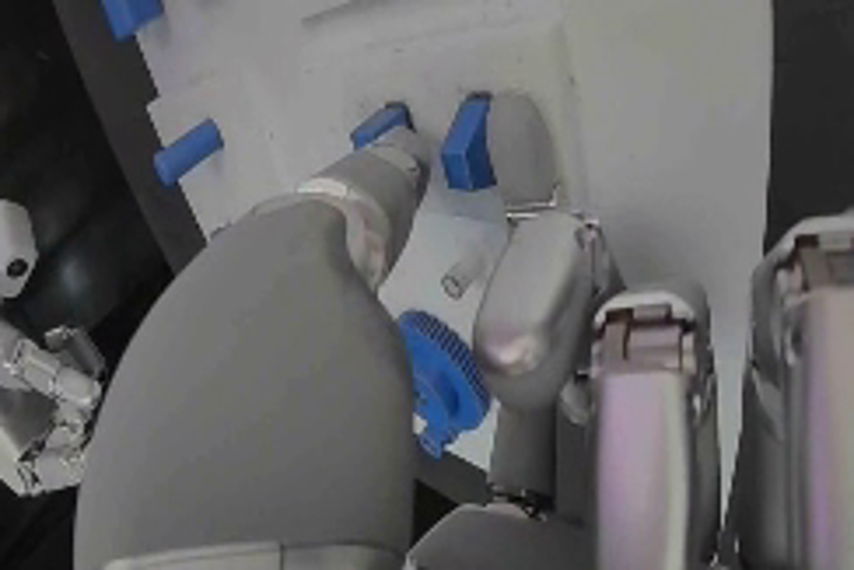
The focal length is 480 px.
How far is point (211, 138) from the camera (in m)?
0.245
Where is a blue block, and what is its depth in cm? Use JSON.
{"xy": [467, 159], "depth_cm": 12.8}
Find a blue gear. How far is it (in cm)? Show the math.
Location: (449, 393)
Edges: (436, 318), (458, 435)
Size in the image = √((458 - 436)² + (435 - 318)²) = 119 px
Real size ≈ 5.9 cm
Depth = focal length × real size / size in the image = 480 × 5.9 / 119 = 23.8 cm
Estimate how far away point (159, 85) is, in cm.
30.4
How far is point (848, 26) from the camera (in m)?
0.079
